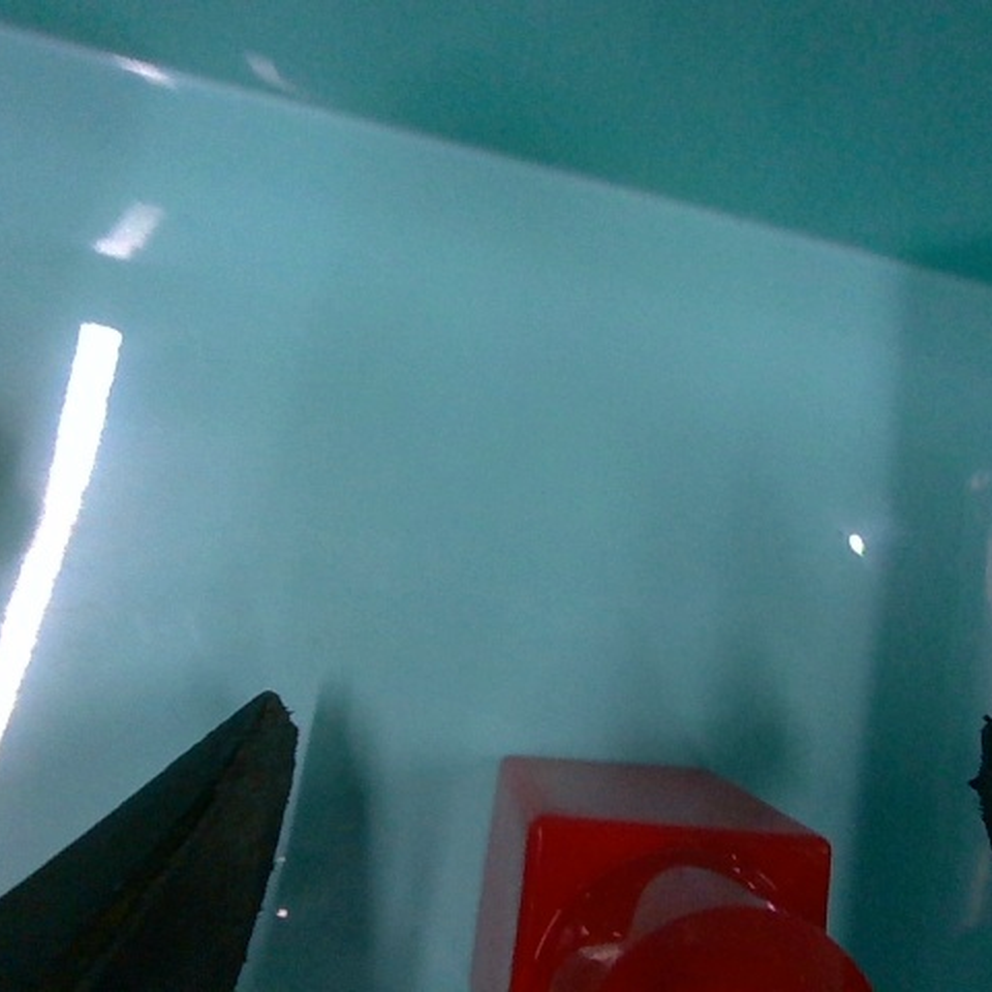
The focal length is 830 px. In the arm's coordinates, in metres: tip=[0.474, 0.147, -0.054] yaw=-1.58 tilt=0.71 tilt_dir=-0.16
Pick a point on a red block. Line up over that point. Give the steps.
Red block: pixel (635, 877)
Where the gripper would land: (597, 696)
Error right in the picture ≈ -0.002 m
Error up in the picture ≈ -0.016 m
Picture right, in the arm's axes = (cos(yaw), sin(yaw)) = (cos(-1.58), sin(-1.58)) = (-0.009, -1.000)
Picture up, in the arm's axes = (-sin(yaw), cos(yaw)) = (1.000, -0.009)
Move = error right × picture right + error up × picture up = -0.002 × (-0.009, -1.000) + (-0.016) × (1.000, -0.009) = (-0.016, 0.002) m
Target = tip + move = (0.474, 0.147) + (-0.016, 0.002) = (0.458, 0.149) m
Length of the move = √((-0.016)² + 0.002²) = 0.016 m
Lined up before the move (within 0.02 m)? 0.016 < 0.02, so yes
